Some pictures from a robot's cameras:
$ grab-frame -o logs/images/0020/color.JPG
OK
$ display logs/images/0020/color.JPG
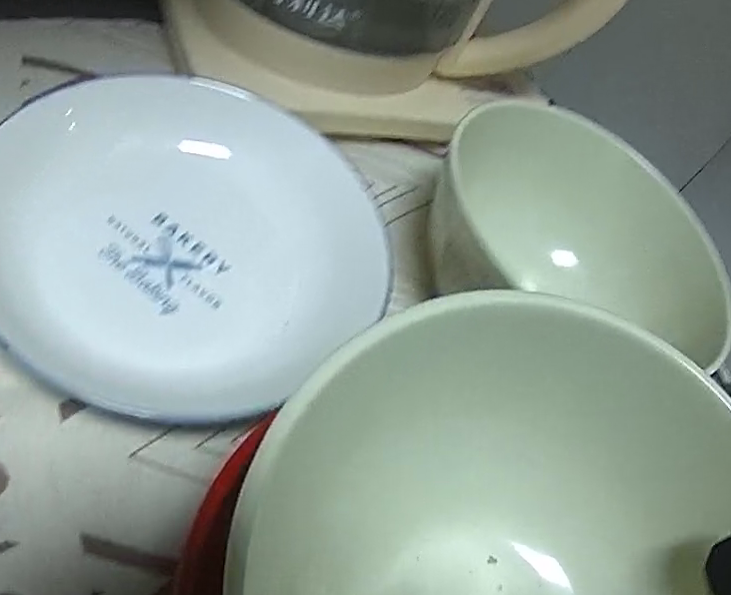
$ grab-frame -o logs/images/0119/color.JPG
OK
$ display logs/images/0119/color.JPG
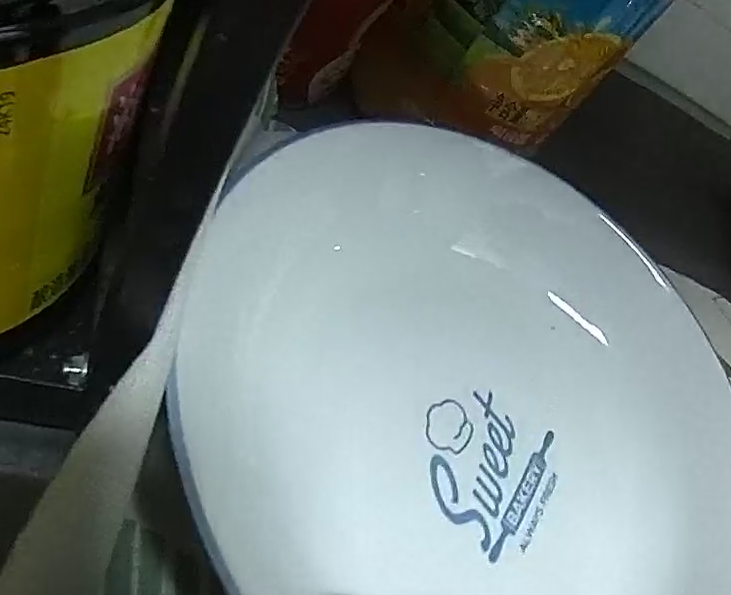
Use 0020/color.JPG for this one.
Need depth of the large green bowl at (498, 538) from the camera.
~21.0cm
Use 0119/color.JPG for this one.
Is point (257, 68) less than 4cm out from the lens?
No
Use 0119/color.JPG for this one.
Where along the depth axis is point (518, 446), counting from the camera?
~22.4cm
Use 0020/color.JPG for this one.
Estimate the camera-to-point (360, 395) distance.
~18.5cm
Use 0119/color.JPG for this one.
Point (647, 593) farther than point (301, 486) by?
~3.5cm
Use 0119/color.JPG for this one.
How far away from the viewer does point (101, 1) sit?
~9.9cm
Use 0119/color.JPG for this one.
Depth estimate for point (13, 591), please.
~11.8cm
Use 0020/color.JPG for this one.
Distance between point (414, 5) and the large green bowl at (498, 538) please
~24.8cm
